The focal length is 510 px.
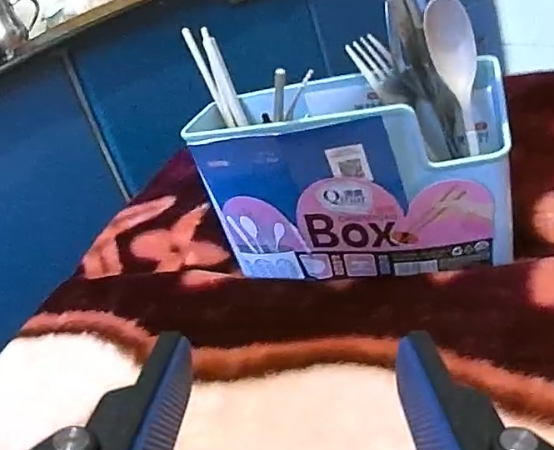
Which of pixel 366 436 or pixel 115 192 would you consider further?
pixel 115 192

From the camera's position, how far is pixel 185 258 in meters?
0.431

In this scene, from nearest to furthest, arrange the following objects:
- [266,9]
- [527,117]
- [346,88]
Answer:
[346,88]
[527,117]
[266,9]

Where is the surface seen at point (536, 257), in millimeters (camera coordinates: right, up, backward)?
(170, -22, -304)

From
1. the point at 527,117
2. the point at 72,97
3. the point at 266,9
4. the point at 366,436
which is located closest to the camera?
the point at 366,436

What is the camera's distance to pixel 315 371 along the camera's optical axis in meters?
0.257

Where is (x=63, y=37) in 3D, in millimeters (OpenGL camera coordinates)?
(-297, 257, -630)

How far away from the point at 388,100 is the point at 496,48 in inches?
52.83

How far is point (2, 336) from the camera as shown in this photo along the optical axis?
26.89 inches

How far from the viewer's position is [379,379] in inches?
9.42

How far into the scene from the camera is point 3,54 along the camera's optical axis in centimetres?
92.8

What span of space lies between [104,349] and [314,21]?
796 mm

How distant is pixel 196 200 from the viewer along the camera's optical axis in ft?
1.602

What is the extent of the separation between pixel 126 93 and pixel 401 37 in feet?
1.814

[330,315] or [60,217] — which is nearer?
[330,315]

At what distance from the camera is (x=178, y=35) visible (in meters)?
0.765

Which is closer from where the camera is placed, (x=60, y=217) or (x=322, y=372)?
(x=322, y=372)

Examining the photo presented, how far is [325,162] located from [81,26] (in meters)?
0.541

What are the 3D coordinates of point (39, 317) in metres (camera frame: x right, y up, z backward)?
(-0.202, -0.080, -0.398)

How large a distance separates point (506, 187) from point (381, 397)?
13.4 centimetres

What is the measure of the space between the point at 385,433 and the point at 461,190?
0.133m

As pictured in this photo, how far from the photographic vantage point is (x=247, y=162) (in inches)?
11.32

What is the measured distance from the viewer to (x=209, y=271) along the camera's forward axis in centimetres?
41.2
